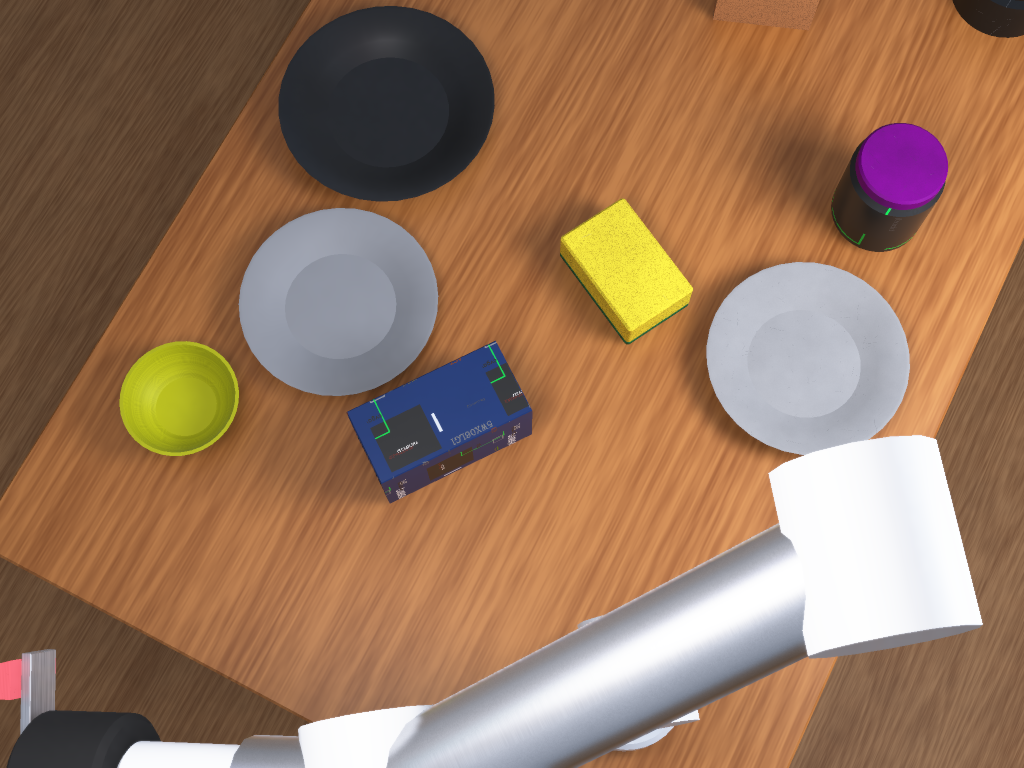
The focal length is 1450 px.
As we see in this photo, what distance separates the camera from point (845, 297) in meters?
1.242

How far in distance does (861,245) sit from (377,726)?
0.735m

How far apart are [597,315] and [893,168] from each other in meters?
0.273

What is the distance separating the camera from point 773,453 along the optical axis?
1.218 metres

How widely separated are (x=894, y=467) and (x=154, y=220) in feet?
5.346

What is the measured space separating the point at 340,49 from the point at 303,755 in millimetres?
782

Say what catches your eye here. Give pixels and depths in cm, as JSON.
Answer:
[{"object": "bowl", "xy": [179, 398], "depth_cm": 123.3}, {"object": "box", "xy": [442, 421], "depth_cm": 115.0}]

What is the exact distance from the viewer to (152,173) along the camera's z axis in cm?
206.9

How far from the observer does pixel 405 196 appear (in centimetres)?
126.3

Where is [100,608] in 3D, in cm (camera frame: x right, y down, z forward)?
(-33.6, 18.3, 118.7)

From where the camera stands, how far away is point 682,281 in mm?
1221

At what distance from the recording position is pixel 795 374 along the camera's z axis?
123.3 centimetres

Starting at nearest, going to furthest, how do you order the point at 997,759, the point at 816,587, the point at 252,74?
1. the point at 816,587
2. the point at 997,759
3. the point at 252,74

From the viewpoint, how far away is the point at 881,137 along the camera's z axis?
118.7 cm

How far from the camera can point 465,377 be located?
1160mm

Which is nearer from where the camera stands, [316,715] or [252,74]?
[316,715]

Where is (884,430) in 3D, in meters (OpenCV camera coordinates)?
(0.313, 0.039, 1.223)

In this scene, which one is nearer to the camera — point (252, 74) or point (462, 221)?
point (462, 221)
